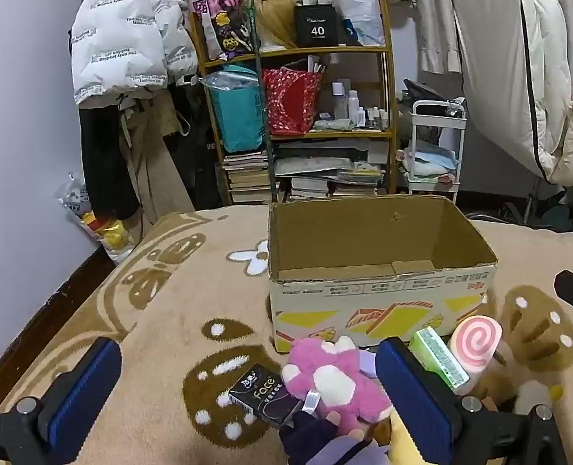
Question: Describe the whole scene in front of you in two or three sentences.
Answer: I'm looking at a cluttered room where an open, empty-looking cardboard box sits on a tan and brown patterned surface, with plush toys and small boxes in front of it. Behind it is a shelf holding bags, bottles and stacks of papers or books, next to a small white rack. Coats and other clothes hang on the left, and pale fabric hangs on the right.

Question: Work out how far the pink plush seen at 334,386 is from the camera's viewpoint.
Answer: 24.3 cm

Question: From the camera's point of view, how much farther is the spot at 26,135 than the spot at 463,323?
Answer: 50.2 cm

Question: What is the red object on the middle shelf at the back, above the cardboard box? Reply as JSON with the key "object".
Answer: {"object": "red bag"}

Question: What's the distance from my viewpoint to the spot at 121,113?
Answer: 89.8 cm

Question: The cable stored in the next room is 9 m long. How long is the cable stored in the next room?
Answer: The cable in the next room is 9 m long.

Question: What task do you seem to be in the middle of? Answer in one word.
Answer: Packing

